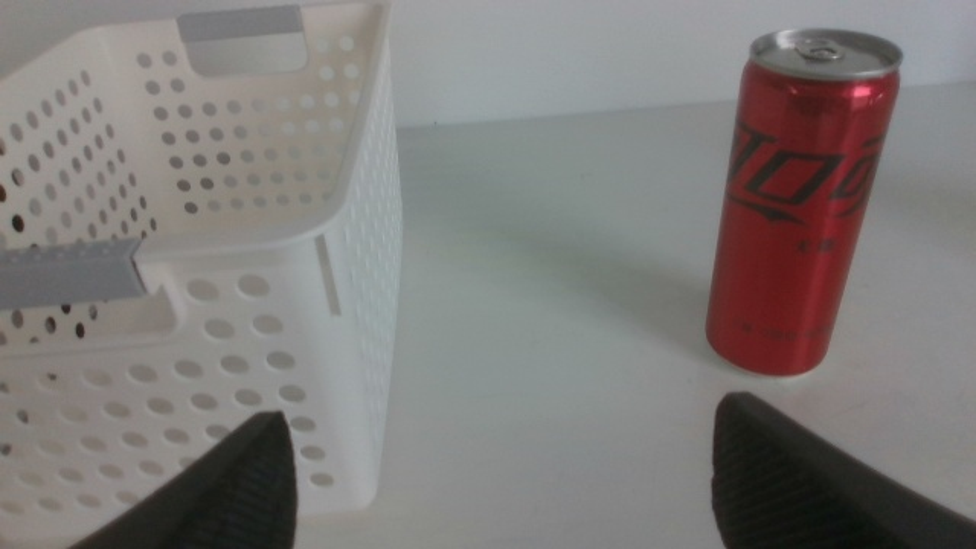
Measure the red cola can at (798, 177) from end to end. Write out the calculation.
Physical size ≈ 14.8 cm
Opposite edges: (756, 370), (831, 31)
Apparent size = sqrt((831 - 756)^2 + (370 - 31)^2) = 347 px
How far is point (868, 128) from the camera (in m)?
0.247
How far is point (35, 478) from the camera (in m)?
0.251
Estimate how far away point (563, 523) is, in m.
0.266
